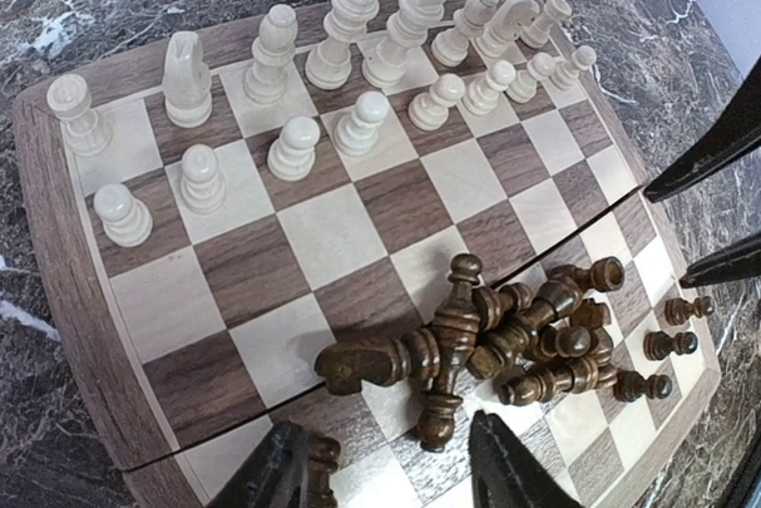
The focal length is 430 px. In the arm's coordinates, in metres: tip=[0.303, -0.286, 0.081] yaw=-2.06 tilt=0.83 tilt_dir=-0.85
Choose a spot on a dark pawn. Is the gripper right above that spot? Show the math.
Dark pawn: pixel (658, 344)
Going straight down, the gripper lands at: (342, 416)
Offset right in the image ~ 0.158 m
Offset up in the image ~ 0.014 m
Image right, in the arm's axes = (cos(yaw), sin(yaw)) = (cos(-2.06), sin(-2.06)) = (-0.470, -0.883)
Image up, in the arm's axes = (-sin(yaw), cos(yaw)) = (0.883, -0.470)
Move = offset right * image right + offset up * image up = 0.158 * (-0.470, -0.883) + 0.014 * (0.883, -0.470) = (-0.062, -0.146) m
Goal = tip + move = (0.303, -0.286) + (-0.062, -0.146) = (0.241, -0.432) m
Length of the move = sqrt((-0.062)**2 + (-0.146)**2) = 0.159 m
Lined up (within 0.02 m)? 0.159 >= 0.02, so no
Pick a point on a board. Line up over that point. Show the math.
Board: pixel (196, 329)
Going straight down, the gripper lands at: (342, 416)
Offset right in the image ~ -0.047 m
Offset up in the image ~ 0.027 m
Image right, in the arm's axes = (cos(yaw), sin(yaw)) = (cos(-2.06), sin(-2.06)) = (-0.470, -0.883)
Image up, in the arm's axes = (-sin(yaw), cos(yaw)) = (0.883, -0.470)
Move = offset right * image right + offset up * image up = -0.047 * (-0.470, -0.883) + 0.027 * (0.883, -0.470) = (0.046, 0.029) m
Goal = tip + move = (0.303, -0.286) + (0.046, 0.029) = (0.349, -0.257) m
Length of the move = sqrt(0.046**2 + 0.029**2) = 0.054 m
Already lined up (within 0.02 m)? 0.054 >= 0.02, so no
